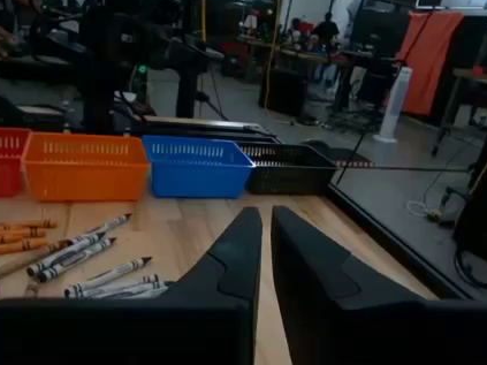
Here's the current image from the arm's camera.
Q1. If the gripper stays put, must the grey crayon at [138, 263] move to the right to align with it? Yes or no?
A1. Yes

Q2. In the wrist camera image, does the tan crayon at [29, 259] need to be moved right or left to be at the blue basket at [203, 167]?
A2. right

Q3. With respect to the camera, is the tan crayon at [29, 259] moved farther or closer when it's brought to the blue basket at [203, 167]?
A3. farther

